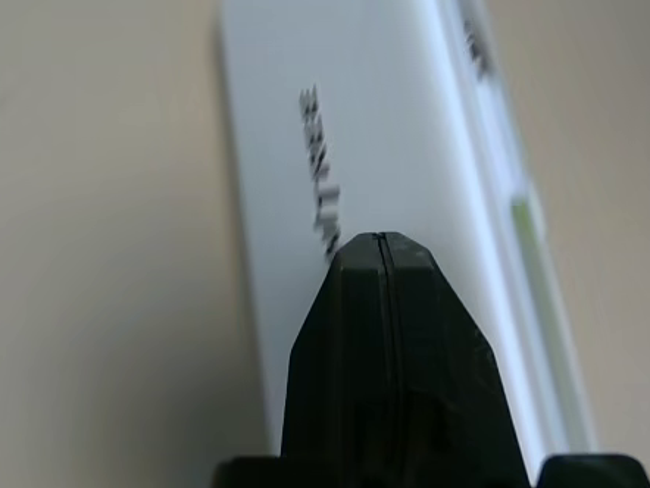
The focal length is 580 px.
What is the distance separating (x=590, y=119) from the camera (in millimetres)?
199

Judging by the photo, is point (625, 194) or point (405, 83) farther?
point (625, 194)

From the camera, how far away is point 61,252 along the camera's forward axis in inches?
7.29

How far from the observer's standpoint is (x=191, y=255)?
18.5 cm

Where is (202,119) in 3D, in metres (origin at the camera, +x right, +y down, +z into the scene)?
(-0.041, -0.042, 0.196)

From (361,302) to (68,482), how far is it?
0.420 ft

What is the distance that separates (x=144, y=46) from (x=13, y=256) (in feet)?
0.274

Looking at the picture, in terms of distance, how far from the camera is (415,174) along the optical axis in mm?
121

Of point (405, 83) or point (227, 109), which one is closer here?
point (405, 83)

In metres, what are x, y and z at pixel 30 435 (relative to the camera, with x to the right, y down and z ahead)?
(-0.086, 0.056, 0.172)

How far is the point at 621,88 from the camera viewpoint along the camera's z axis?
20.2cm

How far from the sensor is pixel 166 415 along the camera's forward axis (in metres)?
0.173

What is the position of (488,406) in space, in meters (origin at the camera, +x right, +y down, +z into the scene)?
(0.021, 0.021, 0.073)

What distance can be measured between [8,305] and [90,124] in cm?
6.4

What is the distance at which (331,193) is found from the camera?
141 millimetres

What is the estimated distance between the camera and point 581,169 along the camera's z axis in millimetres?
194

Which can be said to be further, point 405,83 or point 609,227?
point 609,227

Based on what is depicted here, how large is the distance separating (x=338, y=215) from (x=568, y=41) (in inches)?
5.02

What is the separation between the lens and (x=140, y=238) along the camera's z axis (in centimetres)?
18.6

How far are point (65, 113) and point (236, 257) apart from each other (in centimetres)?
7.8

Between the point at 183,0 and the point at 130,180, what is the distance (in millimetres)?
70
